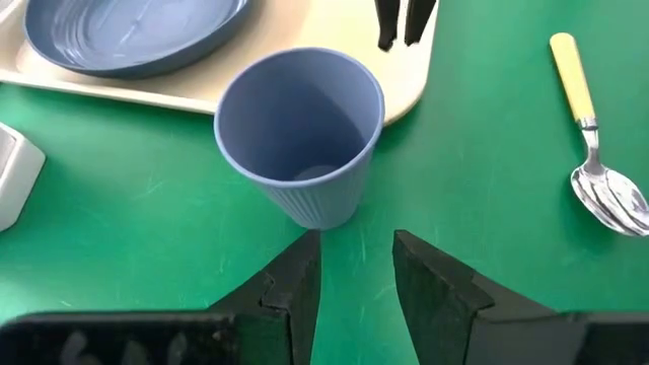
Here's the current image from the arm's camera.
<question>Work out how far pixel (322, 94) is from the camera's viewpoint.</question>
<answer>201 millimeters.</answer>
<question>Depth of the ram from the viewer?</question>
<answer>I can't spot any ram.</answer>
